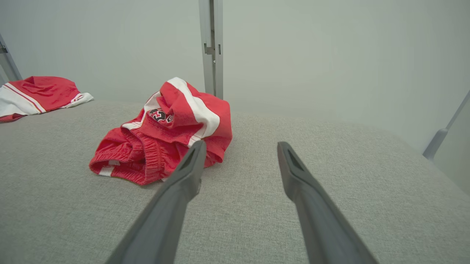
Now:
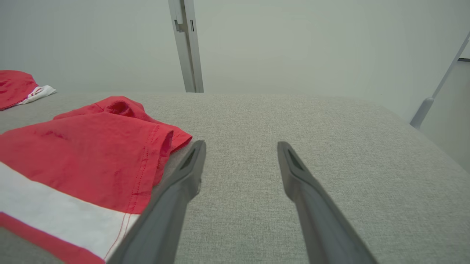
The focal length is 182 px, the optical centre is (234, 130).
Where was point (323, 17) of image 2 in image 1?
[340, 49]
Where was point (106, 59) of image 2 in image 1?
[138, 72]
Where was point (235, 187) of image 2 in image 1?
[260, 198]
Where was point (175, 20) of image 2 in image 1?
[205, 44]
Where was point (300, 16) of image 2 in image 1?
[319, 46]
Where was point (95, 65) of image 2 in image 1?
[127, 77]
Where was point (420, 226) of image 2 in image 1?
[426, 246]
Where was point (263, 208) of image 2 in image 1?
[285, 218]
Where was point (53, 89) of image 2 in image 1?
[91, 96]
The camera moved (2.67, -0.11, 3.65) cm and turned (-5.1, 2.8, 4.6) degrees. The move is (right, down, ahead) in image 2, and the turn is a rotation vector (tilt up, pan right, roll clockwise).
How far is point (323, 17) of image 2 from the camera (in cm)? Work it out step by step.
Same point in image 1: (340, 49)
Lens distortion: small
With the camera's turn undone = (340, 49) rotated by (5.1, -2.8, -4.6) degrees = (325, 23)
Disparity in y = 23 - 17 = 6 px, too small to triangulate
Depth by eye ~ 58.7 cm
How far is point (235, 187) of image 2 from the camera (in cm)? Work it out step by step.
Same point in image 1: (260, 198)
Lens distortion: small
With the camera's turn undone = (260, 198) rotated by (5.1, -2.8, -4.6) degrees = (255, 178)
Disparity in x = 255 - 235 = 20 px
Pixels from centre = 255 - 234 = 21 px
Depth = (focal length * move right - pixels from centre * move ahead) / disparity = (182 * 2.67 - 21 * 3.65) / 20 = (485.94 - 76.65) / 20 = 409.29 / 20 = 20.5 cm
